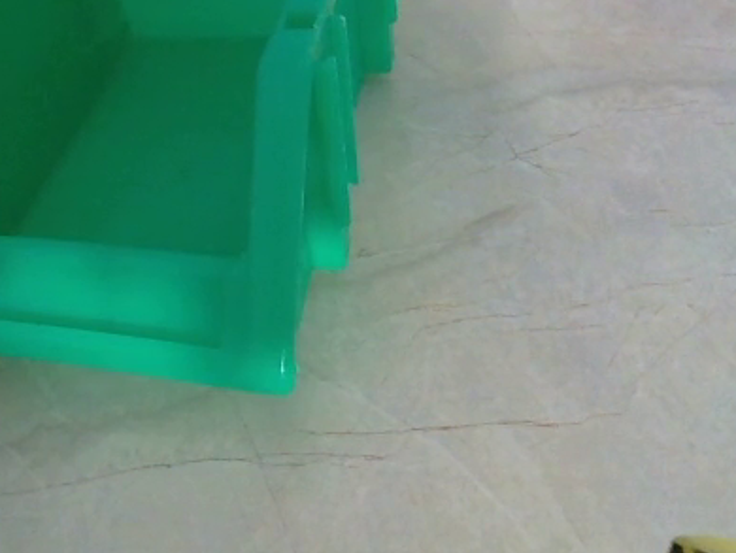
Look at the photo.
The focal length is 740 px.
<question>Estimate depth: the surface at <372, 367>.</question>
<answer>7.5 inches</answer>
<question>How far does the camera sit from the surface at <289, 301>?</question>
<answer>6.0 inches</answer>
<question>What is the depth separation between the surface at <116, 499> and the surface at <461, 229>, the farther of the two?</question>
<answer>1.9 inches</answer>
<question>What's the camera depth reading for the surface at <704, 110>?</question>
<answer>9.5 inches</answer>
